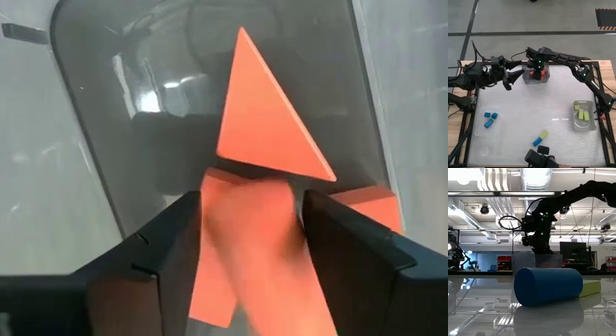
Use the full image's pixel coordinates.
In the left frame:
- Looking at this photo, what's the depth of the blurred orange-red block at column 256, row 266? Answer in mm.
- roughly 108 millimetres
- Distance, please: fingertips to the orange-red wedge at column 261, row 113. Answer in mm.
- roughly 31 millimetres
- how far sideways is the blurred orange-red block at column 256, row 266 from the tool tip
Answer in mm.
- left: 1 millimetre
